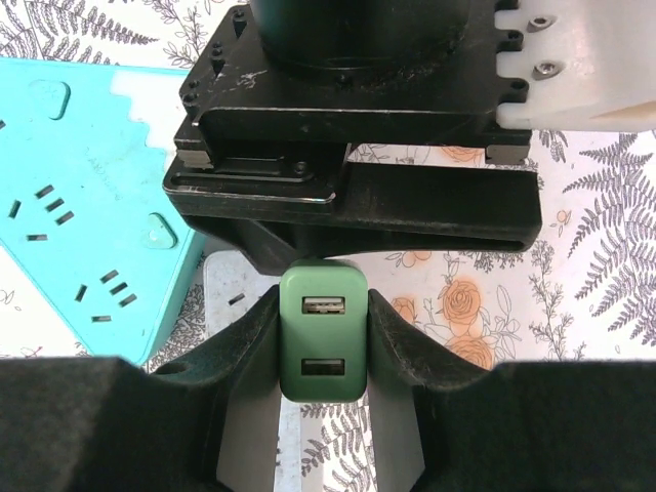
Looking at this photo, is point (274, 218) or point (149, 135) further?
point (149, 135)

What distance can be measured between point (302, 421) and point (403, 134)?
0.188 meters

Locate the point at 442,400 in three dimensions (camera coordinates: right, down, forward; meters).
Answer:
(0.013, 0.018, 0.046)

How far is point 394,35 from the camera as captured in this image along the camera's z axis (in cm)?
8.7

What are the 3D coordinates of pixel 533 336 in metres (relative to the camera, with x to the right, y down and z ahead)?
(0.134, 0.061, 0.264)

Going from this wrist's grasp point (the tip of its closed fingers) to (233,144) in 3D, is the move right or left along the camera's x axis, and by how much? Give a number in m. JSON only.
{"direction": "left", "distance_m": 0.026}

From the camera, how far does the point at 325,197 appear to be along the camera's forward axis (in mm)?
102

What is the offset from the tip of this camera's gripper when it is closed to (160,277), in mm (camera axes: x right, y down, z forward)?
(-70, -5, 21)

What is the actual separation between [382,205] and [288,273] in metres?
0.032

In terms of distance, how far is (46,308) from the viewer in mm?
194

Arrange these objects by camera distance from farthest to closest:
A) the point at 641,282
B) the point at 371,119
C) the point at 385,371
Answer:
1. the point at 641,282
2. the point at 371,119
3. the point at 385,371

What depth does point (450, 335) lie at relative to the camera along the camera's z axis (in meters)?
0.249

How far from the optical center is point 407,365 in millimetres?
77

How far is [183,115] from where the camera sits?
160mm

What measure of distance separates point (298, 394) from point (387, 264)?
0.138 m

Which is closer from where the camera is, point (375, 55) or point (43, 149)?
point (375, 55)

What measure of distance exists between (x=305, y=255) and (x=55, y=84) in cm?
11.7

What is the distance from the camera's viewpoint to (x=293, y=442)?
225 millimetres

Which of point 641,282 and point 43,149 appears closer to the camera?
point 43,149

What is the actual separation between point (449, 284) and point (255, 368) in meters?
0.193

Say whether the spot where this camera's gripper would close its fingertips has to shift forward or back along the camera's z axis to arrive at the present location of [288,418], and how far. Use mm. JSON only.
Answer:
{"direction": "forward", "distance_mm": 73}

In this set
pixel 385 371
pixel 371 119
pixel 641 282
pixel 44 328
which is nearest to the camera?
pixel 385 371

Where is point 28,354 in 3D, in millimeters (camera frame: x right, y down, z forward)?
(-146, 53, 193)

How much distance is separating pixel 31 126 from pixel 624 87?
0.631 ft

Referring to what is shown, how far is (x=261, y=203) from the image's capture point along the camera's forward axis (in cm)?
10.7

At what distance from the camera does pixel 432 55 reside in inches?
3.72

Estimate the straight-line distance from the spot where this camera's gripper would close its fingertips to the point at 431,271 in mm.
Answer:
112
